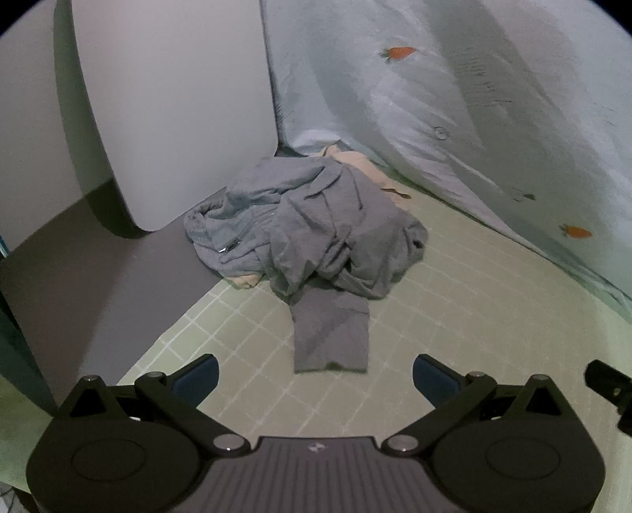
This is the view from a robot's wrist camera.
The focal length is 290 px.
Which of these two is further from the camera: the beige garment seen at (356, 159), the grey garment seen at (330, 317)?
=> The beige garment.
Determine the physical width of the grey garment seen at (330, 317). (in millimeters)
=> About 93 millimeters.
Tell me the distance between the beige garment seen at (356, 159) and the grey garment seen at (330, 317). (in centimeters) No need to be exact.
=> About 36 centimeters.
